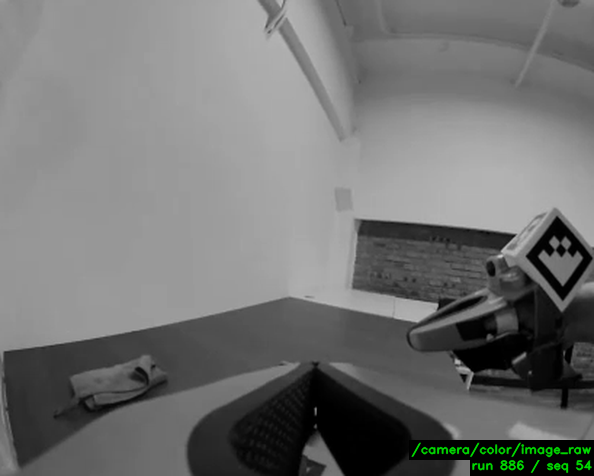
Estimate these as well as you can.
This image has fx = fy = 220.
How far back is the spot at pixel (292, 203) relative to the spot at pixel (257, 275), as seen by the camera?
215 millimetres.
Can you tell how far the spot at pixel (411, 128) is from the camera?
1686 millimetres.
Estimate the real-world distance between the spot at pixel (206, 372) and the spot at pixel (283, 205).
840 millimetres.
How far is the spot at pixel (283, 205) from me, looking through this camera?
1085 millimetres.
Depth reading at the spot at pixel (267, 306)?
929 millimetres.
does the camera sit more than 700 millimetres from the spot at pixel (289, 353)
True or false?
False.
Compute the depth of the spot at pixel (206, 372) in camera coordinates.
366 millimetres.
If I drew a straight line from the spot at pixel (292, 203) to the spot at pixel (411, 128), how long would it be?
1382 millimetres.
